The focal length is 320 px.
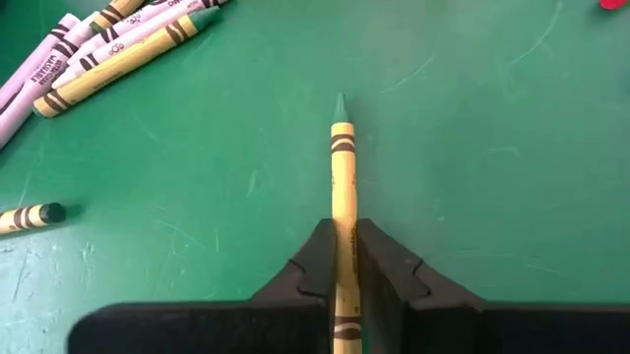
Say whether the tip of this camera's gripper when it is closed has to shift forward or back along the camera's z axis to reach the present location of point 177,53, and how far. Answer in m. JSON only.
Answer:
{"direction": "forward", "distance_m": 0.019}

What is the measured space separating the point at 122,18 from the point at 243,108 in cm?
7.8

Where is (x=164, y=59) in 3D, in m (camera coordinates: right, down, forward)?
(-0.063, -0.049, 0.129)

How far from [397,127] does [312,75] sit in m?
0.037

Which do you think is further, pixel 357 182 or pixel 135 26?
pixel 135 26

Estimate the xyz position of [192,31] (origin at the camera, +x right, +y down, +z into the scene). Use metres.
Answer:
(-0.052, -0.061, 0.130)

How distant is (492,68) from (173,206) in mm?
120

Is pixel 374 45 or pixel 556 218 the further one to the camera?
pixel 374 45

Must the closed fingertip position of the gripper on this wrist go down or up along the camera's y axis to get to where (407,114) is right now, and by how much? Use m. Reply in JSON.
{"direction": "up", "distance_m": 0.041}

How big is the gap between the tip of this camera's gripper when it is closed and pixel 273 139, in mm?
42

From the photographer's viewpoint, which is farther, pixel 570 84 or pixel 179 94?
pixel 179 94

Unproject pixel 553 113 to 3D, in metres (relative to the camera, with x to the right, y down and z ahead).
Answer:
(0.076, -0.021, 0.101)

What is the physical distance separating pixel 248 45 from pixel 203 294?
0.093 metres

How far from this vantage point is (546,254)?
0.299 feet

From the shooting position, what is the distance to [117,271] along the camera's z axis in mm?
108

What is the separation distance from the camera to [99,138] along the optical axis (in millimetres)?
123

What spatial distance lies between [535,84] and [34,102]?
189mm

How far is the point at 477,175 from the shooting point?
10.0 cm

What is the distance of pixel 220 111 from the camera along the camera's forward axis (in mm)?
119

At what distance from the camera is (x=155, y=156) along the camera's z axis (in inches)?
4.63

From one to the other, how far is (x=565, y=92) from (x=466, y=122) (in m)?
0.033

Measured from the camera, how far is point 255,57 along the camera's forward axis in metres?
0.123

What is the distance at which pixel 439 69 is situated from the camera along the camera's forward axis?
0.111 meters

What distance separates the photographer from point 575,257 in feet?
0.295

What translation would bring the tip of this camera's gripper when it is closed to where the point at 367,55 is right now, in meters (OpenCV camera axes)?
(0.008, -0.065, 0.007)
